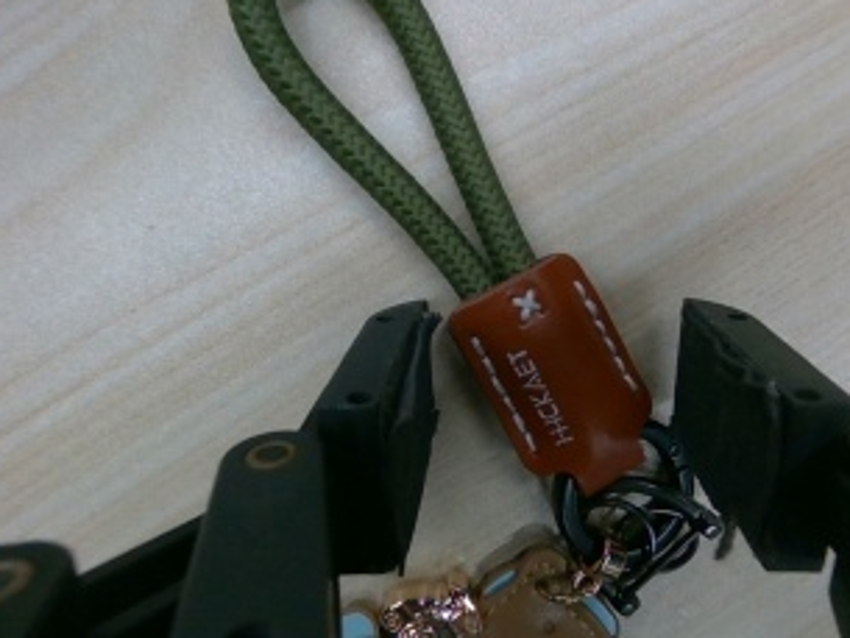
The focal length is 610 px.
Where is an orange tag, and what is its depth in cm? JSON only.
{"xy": [533, 332], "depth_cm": 9.8}
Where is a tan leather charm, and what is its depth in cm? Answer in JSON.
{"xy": [522, 614], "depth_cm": 10.7}
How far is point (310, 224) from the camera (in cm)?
10.3
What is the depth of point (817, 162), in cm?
11.0
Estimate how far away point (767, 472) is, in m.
0.07
